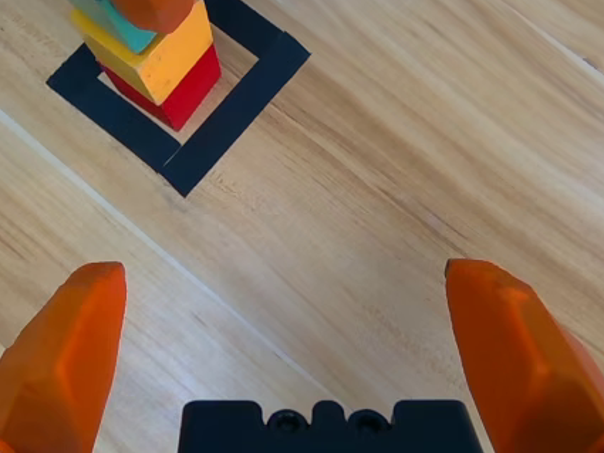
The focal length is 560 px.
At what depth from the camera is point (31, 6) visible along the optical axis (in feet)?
0.99

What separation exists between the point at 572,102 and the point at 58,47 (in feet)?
0.90

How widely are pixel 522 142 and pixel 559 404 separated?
8.66 inches

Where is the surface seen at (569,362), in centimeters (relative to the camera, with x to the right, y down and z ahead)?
(4.8, 2.5, 10.2)

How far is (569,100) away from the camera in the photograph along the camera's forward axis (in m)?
0.30

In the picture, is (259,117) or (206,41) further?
(259,117)

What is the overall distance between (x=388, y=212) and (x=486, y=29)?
0.11 m

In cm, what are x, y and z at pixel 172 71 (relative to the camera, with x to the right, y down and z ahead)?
(-5.6, -6.7, 24.0)

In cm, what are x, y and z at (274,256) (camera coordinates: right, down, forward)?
(-1.4, 1.5, 28.4)

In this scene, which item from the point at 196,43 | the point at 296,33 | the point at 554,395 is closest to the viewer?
the point at 554,395

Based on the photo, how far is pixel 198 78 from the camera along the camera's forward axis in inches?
10.61

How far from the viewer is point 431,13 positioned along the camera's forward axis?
0.31 metres

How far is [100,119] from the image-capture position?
0.29 meters

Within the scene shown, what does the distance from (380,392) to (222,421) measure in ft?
0.69

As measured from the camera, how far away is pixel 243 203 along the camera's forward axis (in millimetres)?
288

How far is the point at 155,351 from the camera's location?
27.4 cm

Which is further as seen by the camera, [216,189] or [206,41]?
[216,189]

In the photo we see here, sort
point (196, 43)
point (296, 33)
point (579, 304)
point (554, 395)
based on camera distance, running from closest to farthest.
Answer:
point (554, 395)
point (196, 43)
point (579, 304)
point (296, 33)

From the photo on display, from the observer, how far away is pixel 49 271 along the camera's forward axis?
11.01 inches

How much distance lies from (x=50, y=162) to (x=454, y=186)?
0.695 ft

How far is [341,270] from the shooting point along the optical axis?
28.3cm

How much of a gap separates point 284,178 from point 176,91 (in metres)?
0.07

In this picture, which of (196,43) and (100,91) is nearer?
(196,43)
